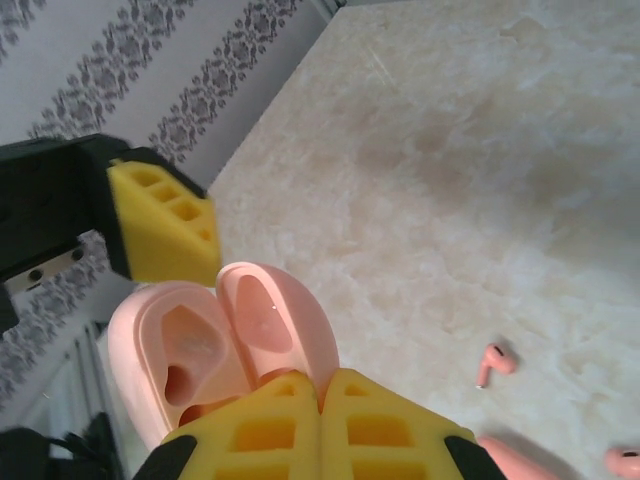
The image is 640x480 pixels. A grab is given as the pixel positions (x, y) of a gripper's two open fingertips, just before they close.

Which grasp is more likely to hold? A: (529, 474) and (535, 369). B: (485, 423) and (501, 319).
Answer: B

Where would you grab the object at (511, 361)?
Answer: [[478, 330], [522, 400]]

